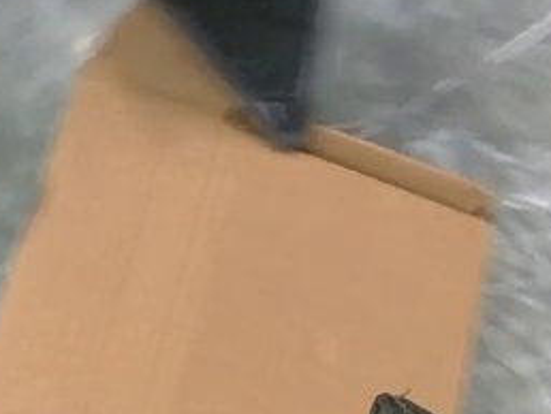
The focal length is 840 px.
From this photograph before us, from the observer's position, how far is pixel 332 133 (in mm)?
271

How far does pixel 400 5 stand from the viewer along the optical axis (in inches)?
16.09

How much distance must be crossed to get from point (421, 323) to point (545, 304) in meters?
0.126

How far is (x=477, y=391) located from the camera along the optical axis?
36.1 centimetres

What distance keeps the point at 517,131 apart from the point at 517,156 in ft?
0.039

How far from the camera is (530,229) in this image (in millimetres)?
383

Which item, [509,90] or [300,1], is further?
[509,90]

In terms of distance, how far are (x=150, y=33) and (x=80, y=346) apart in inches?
3.84

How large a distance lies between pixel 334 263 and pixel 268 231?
0.023 meters

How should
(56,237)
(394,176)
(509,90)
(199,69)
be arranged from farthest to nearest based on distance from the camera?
(509,90) > (394,176) > (199,69) > (56,237)

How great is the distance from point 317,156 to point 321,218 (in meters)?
0.020

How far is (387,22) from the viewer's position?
406 mm

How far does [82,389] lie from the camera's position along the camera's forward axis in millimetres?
224

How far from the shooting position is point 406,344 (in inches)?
10.42

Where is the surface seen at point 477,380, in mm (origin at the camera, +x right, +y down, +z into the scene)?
(84, 74, 362)

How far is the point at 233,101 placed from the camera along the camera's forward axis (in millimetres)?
261

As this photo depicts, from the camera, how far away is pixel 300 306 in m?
0.254

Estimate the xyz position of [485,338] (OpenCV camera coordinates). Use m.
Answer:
(0.088, 0.056, 0.368)

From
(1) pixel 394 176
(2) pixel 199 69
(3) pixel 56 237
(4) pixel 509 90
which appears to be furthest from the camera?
(4) pixel 509 90

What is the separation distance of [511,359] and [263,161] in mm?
166

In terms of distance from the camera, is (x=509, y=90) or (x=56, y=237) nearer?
(x=56, y=237)

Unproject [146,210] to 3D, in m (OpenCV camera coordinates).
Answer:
(-0.038, 0.001, 0.245)
